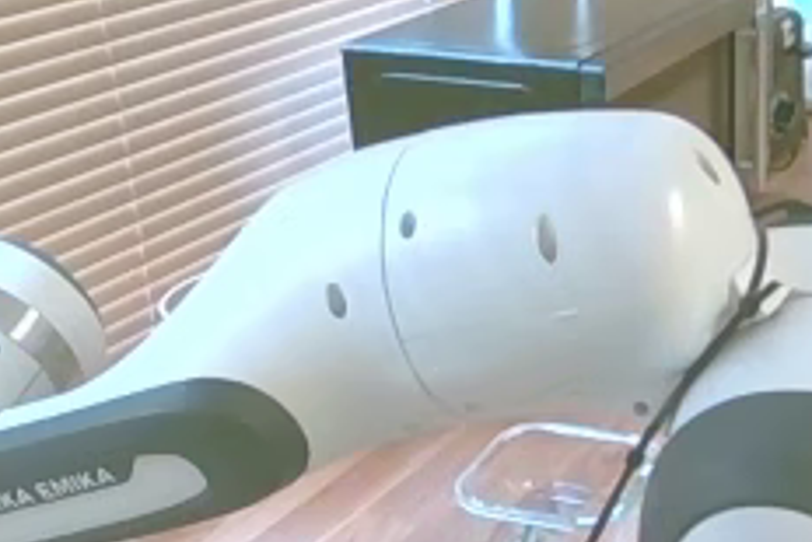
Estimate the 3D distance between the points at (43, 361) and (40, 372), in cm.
0.5
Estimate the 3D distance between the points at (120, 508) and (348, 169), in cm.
15.2
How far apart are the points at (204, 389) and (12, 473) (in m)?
0.086
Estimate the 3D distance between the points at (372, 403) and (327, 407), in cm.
1.6
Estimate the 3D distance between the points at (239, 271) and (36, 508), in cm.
12.1
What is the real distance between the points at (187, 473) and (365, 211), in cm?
11.6
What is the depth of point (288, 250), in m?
0.488
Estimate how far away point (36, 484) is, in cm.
50.8
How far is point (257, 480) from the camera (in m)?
0.499
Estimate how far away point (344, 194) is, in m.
0.487
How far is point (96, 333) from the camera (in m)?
0.643
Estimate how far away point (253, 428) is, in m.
0.486
